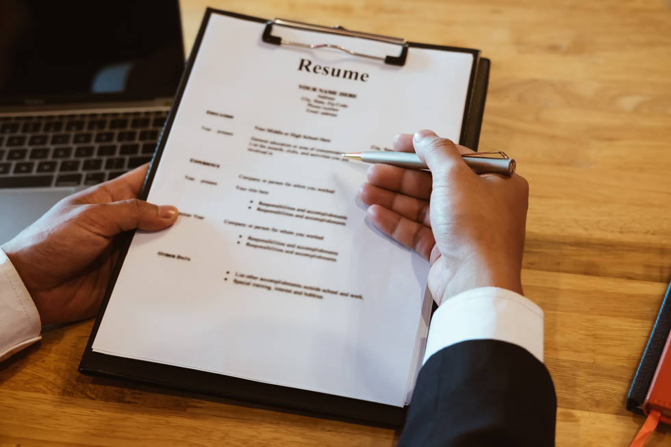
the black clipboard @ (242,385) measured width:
9 inches
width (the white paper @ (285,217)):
8 inches
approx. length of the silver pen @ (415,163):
5 inches
